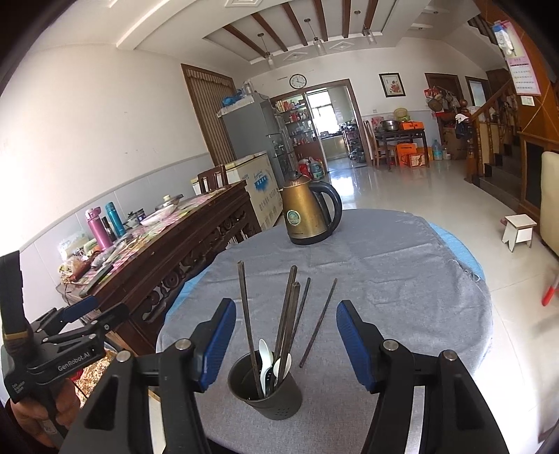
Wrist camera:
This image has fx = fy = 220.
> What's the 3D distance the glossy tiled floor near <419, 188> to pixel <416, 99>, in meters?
2.70 m
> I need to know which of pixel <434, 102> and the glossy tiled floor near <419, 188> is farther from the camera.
pixel <434, 102>
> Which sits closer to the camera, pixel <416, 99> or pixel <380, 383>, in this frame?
pixel <380, 383>
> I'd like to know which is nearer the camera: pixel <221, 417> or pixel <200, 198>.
pixel <221, 417>
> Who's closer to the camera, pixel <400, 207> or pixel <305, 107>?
pixel <400, 207>
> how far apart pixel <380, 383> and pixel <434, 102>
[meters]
5.34 m
